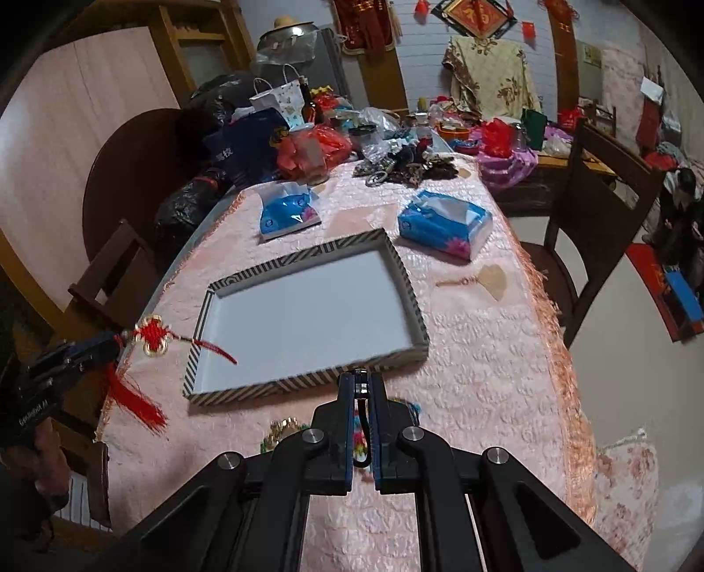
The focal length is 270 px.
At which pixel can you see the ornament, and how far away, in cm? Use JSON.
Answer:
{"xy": [152, 337], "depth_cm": 17.7}

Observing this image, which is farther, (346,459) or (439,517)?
(346,459)

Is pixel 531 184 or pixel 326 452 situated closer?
pixel 326 452

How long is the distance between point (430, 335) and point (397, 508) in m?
0.203

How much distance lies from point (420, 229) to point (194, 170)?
1.315 metres

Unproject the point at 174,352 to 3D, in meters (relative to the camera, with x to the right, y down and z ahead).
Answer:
(-0.326, 0.073, 0.410)

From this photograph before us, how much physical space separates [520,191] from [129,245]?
214.4 cm

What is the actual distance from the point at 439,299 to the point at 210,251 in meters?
0.554

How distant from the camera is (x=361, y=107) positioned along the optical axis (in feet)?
6.794

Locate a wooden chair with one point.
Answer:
(585, 211)

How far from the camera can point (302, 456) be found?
67mm

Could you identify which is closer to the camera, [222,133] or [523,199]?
[222,133]

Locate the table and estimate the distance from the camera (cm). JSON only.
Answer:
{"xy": [484, 352], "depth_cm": 28.8}

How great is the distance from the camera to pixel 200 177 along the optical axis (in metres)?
0.936

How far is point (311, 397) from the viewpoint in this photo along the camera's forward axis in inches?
12.05

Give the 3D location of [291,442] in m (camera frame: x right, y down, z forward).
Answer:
(-0.019, 0.039, 0.073)

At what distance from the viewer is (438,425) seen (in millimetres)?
252

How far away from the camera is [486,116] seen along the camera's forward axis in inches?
73.97

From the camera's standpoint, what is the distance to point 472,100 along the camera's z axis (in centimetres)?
181.2

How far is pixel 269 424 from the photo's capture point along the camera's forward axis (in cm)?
29.3
